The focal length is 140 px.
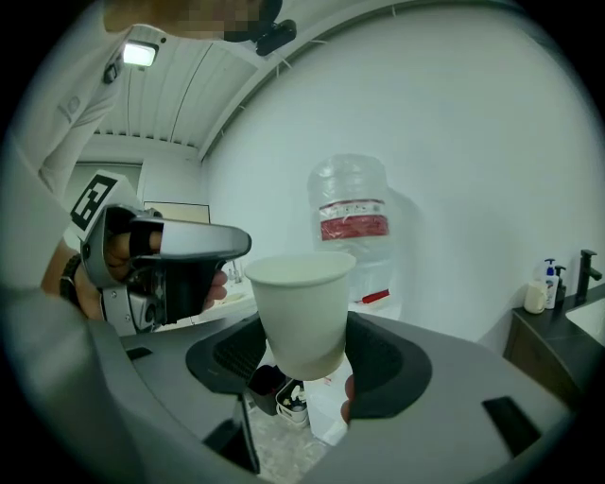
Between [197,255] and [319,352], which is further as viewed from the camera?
[197,255]

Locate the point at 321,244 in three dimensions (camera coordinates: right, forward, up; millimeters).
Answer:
(53, 411, -10)

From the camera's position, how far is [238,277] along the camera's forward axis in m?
1.21

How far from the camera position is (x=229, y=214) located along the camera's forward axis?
4.570 ft

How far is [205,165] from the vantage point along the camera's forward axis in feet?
6.63

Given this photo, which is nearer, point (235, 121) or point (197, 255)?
point (197, 255)

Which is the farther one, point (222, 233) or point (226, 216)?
point (226, 216)

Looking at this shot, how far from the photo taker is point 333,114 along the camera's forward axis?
63.6cm

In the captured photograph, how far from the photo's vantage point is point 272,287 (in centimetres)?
6.5

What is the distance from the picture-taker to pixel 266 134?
100.5 centimetres

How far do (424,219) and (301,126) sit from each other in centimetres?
88.2

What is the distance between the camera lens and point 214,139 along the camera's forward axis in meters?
1.71

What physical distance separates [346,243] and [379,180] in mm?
220

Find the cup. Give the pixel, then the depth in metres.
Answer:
[301, 313], 0.066 metres

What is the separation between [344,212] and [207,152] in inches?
110.21

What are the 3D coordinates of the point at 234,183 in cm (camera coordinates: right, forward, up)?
(-69.7, 131.2, 57.8)

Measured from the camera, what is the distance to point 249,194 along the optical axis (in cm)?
114.4

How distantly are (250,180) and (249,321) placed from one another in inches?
49.84
